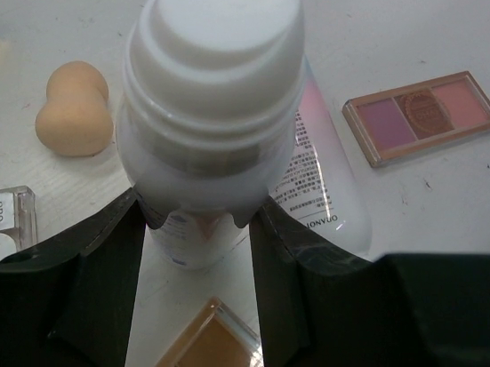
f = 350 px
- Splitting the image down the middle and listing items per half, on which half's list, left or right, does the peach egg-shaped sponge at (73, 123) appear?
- left
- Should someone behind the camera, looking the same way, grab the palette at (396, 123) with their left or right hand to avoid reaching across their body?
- right
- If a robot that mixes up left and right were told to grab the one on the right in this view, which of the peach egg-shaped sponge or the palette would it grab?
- the peach egg-shaped sponge
